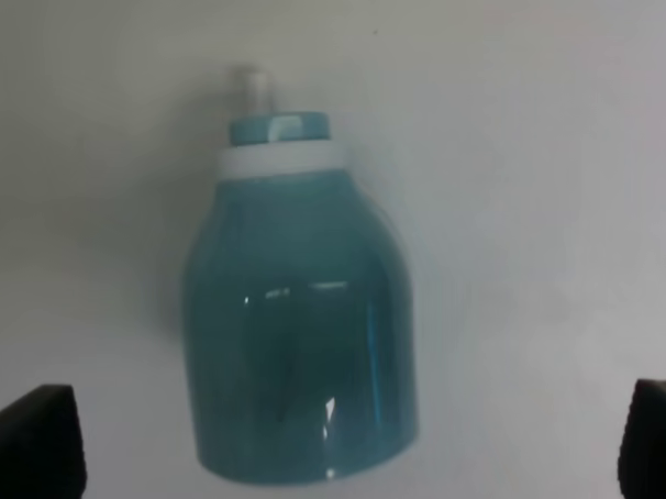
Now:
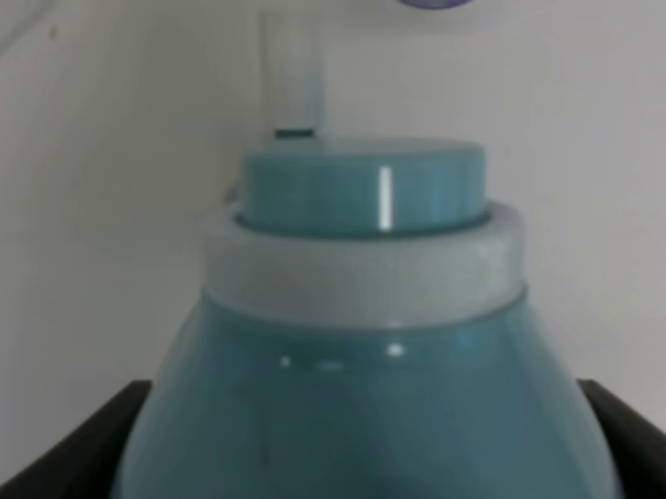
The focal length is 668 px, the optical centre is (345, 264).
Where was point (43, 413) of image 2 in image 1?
out of view
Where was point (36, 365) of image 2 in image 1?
out of view
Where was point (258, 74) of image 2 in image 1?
out of view
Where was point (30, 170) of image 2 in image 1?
out of view
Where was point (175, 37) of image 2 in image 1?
out of view
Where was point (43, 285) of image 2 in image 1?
out of view
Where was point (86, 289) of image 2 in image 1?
out of view
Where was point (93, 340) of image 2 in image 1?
out of view
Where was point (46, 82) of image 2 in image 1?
out of view
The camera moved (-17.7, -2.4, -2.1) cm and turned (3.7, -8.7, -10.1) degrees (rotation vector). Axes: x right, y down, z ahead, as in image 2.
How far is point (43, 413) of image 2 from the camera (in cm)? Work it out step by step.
Same point in image 1: out of view, so can't triangulate
Depth by eye ≈ 31.1 cm
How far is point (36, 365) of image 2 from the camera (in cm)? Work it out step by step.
Same point in image 1: out of view, so can't triangulate
Depth by eye ≈ 31.0 cm
